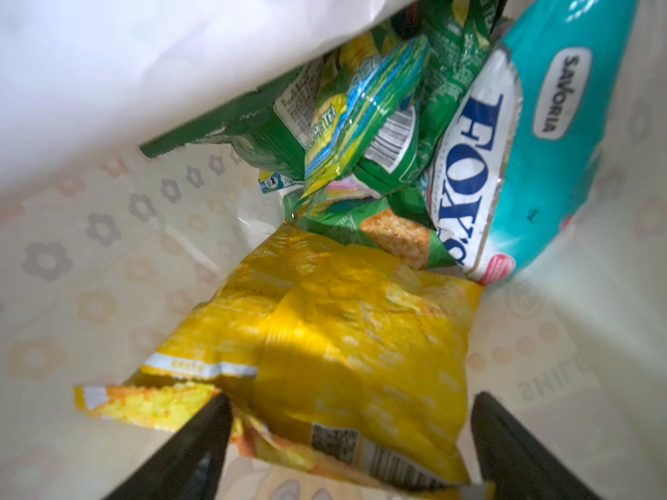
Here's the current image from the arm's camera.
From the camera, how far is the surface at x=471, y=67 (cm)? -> 13.4 centimeters
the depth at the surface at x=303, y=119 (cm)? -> 15.5 centimeters
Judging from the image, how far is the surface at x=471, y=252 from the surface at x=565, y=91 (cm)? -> 7.2 centimeters
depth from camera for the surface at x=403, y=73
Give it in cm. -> 11.9 centimeters
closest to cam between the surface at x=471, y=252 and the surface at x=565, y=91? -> The surface at x=565, y=91
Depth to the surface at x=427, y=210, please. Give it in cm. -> 16.2 centimeters
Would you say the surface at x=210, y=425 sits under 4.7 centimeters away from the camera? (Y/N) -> N
